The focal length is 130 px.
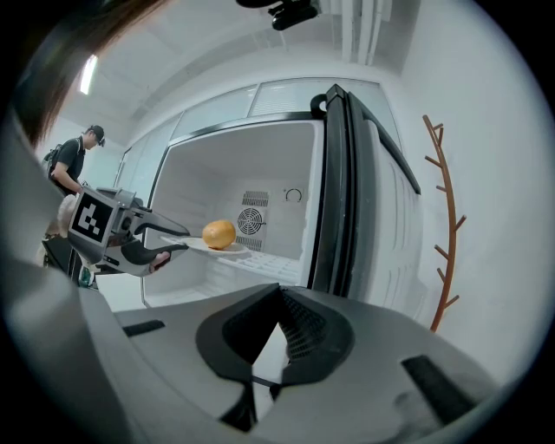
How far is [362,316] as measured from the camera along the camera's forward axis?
5.2 cm

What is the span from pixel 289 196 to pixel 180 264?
15.19 inches

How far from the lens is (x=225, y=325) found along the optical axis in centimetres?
5.0

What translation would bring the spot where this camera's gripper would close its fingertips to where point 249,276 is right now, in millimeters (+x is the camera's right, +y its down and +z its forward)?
(-77, 113, 259)

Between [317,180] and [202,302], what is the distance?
0.532 ft

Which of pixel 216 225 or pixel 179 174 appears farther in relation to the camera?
pixel 179 174

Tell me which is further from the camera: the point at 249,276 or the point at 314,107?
the point at 249,276

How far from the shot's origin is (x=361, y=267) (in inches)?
3.66

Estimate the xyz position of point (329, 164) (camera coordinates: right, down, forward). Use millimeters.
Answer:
(53, -56, 120)

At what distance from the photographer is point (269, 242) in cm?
36.9

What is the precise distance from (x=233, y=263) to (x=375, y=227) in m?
0.20

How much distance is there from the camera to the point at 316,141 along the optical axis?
0.525 ft

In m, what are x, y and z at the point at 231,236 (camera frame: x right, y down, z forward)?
(-0.096, 0.033, 0.261)

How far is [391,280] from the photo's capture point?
0.16 metres

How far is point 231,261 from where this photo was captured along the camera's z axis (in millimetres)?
210

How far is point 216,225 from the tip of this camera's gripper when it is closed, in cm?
19.1

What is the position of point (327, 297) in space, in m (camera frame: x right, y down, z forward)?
(0.035, 0.054, 0.081)

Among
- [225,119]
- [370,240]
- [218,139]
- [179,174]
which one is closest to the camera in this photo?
[370,240]

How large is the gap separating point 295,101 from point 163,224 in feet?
3.58

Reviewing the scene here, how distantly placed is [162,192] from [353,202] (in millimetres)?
394

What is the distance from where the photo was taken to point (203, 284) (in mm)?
387

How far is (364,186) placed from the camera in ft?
0.33

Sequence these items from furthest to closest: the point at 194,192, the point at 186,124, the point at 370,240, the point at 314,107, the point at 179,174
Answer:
1. the point at 186,124
2. the point at 194,192
3. the point at 179,174
4. the point at 314,107
5. the point at 370,240

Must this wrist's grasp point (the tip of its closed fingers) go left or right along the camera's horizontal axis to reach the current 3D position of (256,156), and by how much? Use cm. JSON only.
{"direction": "left", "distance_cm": 4.1}

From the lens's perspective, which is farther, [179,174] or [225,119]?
[225,119]

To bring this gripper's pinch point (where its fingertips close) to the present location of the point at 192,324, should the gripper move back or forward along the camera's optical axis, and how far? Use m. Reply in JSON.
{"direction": "back", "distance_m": 0.062}

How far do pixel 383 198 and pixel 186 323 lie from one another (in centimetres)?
17.1
